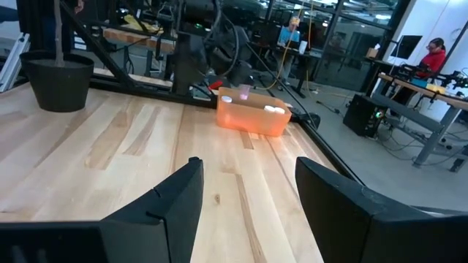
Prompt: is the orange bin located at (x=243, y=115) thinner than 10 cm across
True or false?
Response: False.

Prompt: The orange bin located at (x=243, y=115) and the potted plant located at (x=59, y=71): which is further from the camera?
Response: In terms of distance to the camera, between the orange bin located at (x=243, y=115) and the potted plant located at (x=59, y=71) the larger belongs to the orange bin.

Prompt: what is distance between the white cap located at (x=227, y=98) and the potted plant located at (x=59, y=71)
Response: In the real scene, the white cap located at (x=227, y=98) and the potted plant located at (x=59, y=71) are separated by 33.4 cm, point to point.

